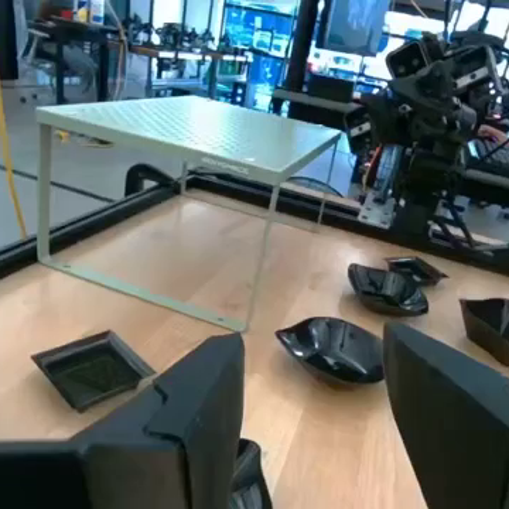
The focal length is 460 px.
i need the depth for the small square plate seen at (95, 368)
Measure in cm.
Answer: Looks like 32.6 centimeters.
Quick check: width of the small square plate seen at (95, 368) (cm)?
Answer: About 5.7 centimeters across.
